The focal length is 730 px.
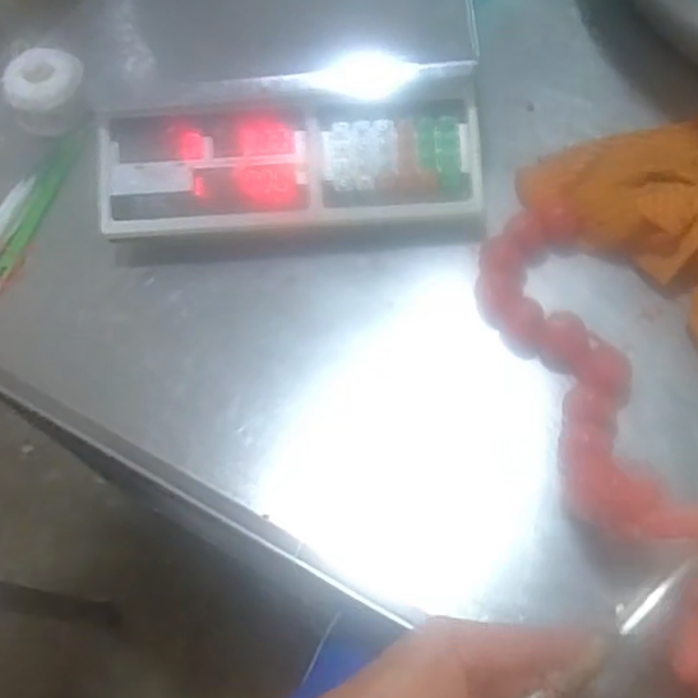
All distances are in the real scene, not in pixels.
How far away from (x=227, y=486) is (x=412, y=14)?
0.42 m

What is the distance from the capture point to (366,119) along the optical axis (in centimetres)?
61.3

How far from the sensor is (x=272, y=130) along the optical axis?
61.9 cm

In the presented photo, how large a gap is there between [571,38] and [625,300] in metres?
0.32

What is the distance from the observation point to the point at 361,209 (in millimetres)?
610

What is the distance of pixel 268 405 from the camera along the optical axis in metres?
0.57

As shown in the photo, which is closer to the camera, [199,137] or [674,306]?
[674,306]

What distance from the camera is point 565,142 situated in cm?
65.4

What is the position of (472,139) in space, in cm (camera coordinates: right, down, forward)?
(10.5, -17.8, 60.2)

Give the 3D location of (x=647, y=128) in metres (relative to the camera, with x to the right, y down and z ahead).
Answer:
(0.275, -0.203, 0.637)

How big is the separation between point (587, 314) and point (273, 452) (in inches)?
10.59

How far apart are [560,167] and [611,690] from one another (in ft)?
1.36

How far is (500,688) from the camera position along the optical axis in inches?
14.36

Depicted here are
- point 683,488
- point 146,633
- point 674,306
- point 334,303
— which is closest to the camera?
point 683,488

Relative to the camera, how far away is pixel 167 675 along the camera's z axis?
1199mm

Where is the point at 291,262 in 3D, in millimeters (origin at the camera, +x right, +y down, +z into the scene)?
(-48, -74, 620)

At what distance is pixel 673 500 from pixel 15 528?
1120 mm

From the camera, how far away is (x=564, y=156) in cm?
63.9

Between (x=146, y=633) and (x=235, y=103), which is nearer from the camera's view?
(x=235, y=103)

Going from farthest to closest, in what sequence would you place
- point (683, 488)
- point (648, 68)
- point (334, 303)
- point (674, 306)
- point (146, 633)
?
1. point (146, 633)
2. point (648, 68)
3. point (334, 303)
4. point (674, 306)
5. point (683, 488)

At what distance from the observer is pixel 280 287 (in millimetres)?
615

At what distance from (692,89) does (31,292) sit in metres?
0.63

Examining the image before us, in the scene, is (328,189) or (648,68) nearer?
(328,189)
